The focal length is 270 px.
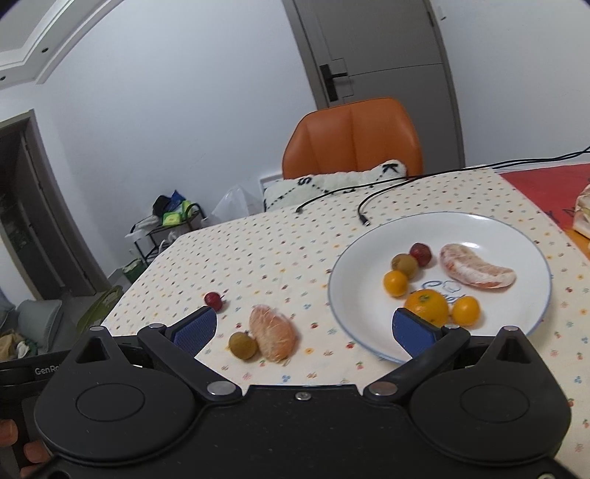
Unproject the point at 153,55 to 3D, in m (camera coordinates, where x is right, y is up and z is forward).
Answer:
(-1.029, 1.300, 1.358)

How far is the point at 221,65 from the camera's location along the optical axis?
4.614 ft

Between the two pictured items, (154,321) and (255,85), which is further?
(255,85)

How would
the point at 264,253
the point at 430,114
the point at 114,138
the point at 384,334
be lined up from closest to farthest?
the point at 384,334 → the point at 264,253 → the point at 430,114 → the point at 114,138

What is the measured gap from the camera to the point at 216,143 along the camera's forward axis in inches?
65.99

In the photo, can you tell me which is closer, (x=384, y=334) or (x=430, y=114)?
(x=384, y=334)

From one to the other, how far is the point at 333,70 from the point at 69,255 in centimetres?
285.8

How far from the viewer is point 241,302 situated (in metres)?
0.322

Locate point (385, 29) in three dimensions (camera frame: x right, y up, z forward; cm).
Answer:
(48.0, 124.5, 118.7)

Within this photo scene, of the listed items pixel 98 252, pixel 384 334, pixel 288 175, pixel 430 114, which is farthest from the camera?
pixel 98 252

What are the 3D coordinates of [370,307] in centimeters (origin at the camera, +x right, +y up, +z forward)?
(6.1, -5.8, 24.2)

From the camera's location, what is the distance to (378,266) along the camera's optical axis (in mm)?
280

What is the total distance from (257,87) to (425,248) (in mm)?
1590

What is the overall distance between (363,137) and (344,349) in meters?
0.749

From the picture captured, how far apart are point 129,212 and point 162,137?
0.766 m

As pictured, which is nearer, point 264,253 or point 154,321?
point 154,321

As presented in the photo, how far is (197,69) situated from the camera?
142.4 centimetres

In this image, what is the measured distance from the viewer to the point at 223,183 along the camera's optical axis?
1.815 meters

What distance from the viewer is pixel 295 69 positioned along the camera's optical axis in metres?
1.397

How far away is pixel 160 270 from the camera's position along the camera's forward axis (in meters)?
0.474

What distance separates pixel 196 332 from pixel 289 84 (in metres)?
1.663

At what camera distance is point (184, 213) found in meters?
1.747

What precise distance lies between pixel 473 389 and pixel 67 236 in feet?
9.905
